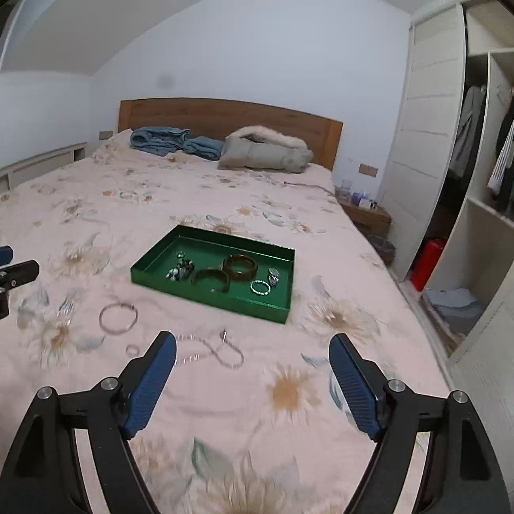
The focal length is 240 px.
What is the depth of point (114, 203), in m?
0.74
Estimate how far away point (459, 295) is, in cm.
111.7
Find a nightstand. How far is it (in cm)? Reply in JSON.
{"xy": [366, 216], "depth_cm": 157.2}
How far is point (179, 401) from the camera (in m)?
0.26
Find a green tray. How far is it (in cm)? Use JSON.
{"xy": [208, 299], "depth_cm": 40.8}
